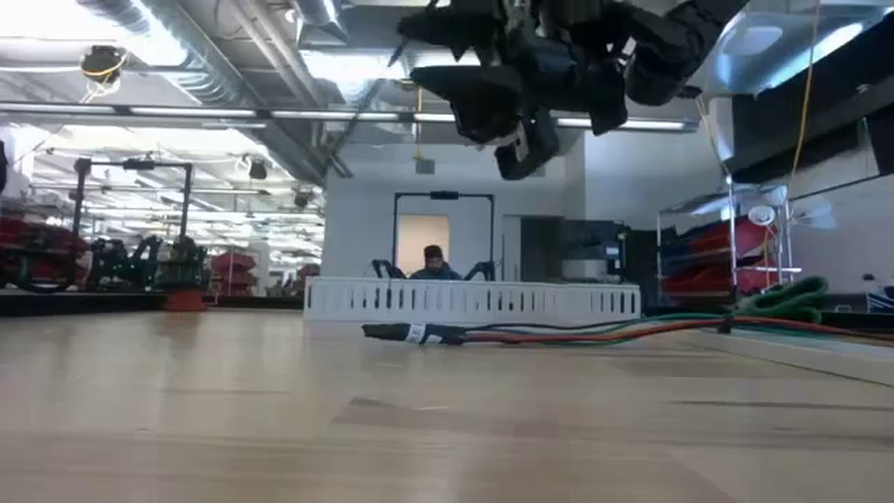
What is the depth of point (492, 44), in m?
0.372
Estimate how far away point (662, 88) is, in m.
0.404
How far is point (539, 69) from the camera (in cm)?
34.9
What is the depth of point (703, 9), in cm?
39.4
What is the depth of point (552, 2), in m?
0.413
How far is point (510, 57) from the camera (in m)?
0.359
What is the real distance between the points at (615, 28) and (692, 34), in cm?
6.3
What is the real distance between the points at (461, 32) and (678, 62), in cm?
18.1
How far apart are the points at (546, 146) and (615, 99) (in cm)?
13.9
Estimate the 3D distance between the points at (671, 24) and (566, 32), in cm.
8.6
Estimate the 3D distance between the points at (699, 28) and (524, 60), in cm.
15.6
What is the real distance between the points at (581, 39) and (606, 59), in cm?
3.5
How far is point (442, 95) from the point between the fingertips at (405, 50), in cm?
4.0
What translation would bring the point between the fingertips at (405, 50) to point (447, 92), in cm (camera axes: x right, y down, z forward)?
3.0, 2.7, 0.9
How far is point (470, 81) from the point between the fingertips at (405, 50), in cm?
5.2
